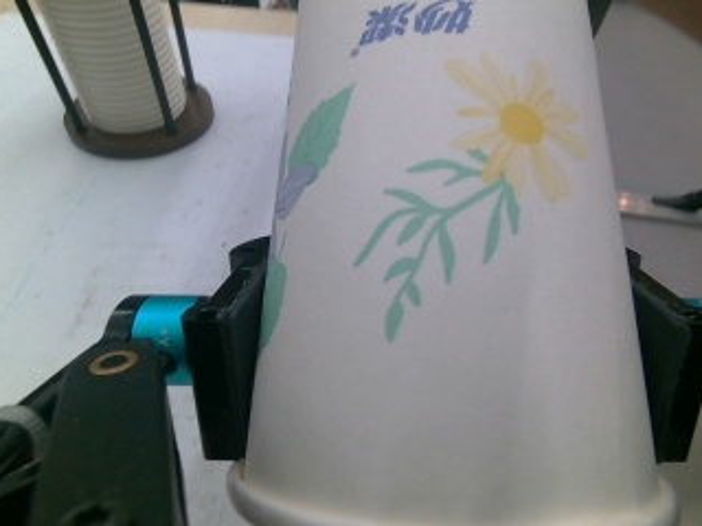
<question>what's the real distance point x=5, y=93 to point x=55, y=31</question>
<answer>approximately 0.138 metres</answer>
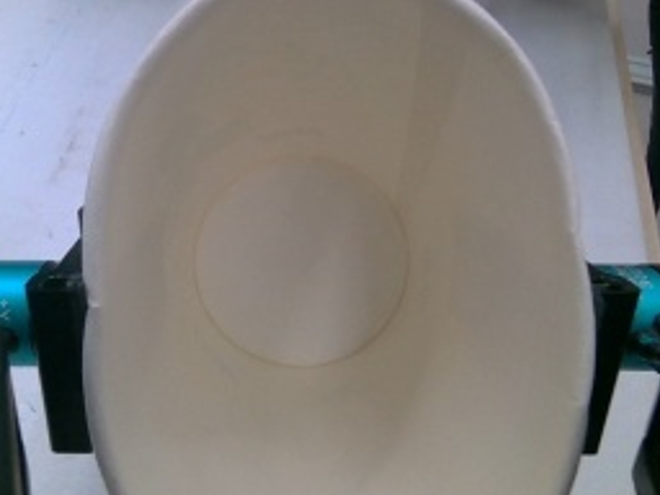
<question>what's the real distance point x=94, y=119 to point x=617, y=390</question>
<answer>approximately 0.254 metres</answer>
